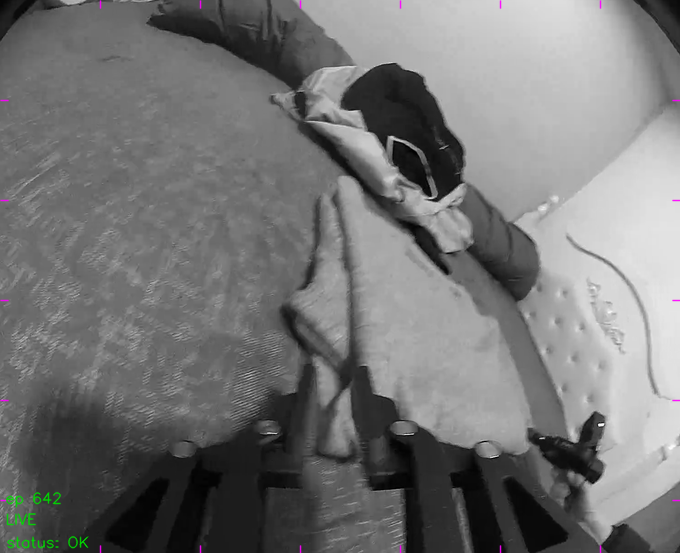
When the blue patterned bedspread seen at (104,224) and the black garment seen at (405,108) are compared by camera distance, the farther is the black garment.
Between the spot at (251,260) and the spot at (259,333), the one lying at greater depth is the spot at (251,260).
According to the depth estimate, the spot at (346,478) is 13.4 cm from the camera.
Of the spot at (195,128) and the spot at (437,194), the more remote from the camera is the spot at (437,194).
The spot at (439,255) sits 54.2 cm from the camera.
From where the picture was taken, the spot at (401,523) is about 13.5 cm away.
